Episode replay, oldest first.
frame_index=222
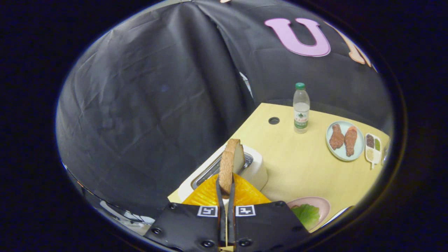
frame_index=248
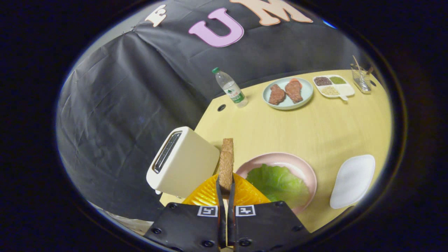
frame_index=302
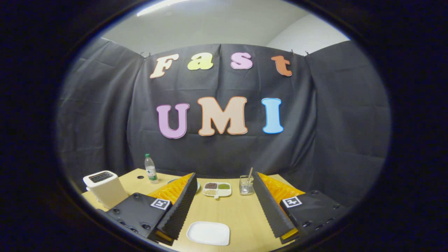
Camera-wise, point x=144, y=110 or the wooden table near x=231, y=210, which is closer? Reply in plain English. Of point x=144, y=110 and the wooden table near x=231, y=210, the lower depth value goes to the wooden table near x=231, y=210.
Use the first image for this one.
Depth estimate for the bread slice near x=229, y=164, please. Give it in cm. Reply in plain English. The distance from the camera to the bread slice near x=229, y=164 is 12 centimeters.
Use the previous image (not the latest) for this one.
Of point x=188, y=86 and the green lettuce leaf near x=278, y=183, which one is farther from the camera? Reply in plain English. Of the green lettuce leaf near x=278, y=183 and point x=188, y=86, the one sitting further away is point x=188, y=86.
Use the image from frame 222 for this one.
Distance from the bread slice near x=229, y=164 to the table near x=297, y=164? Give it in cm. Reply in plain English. From the table near x=297, y=164 to the bread slice near x=229, y=164 it is 31 centimeters.
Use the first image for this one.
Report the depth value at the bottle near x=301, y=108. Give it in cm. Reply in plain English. The bottle near x=301, y=108 lies at roughly 32 centimeters from the camera.
